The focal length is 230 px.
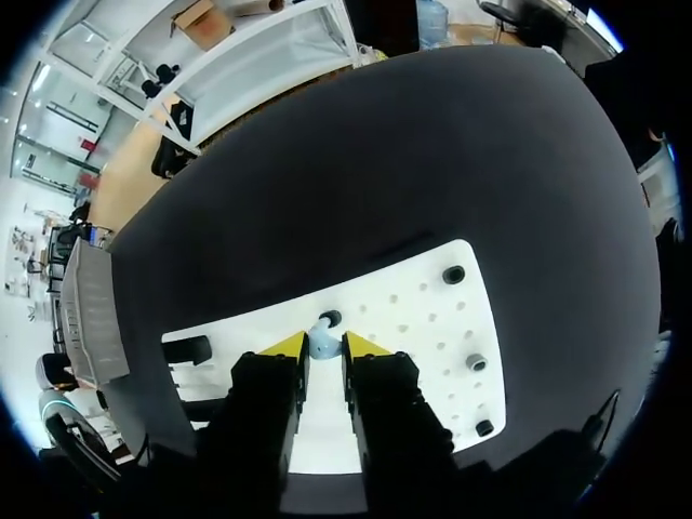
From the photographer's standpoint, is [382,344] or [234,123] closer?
[382,344]

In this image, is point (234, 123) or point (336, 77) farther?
point (234, 123)

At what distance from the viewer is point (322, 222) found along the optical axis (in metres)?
0.162

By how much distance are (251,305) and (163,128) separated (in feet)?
4.633

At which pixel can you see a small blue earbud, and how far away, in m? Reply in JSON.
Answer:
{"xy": [321, 342], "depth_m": 0.099}

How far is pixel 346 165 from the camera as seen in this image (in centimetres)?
16.4

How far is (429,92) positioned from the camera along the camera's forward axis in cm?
15.5

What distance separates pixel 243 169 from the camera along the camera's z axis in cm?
19.1

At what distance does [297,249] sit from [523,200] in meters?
0.177

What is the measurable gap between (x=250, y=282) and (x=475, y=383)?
18.2cm

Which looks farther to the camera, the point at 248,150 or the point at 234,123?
the point at 234,123

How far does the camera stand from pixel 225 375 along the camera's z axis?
6.26 inches

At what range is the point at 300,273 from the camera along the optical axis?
0.161 meters

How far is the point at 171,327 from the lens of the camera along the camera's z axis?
19.1 centimetres

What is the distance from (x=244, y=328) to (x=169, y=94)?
1.268 metres

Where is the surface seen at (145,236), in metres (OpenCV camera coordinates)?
(-0.248, -0.021, 0.228)

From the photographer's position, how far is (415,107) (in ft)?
0.513

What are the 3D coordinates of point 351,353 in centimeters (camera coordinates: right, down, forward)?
(0.8, 4.3, 9.0)
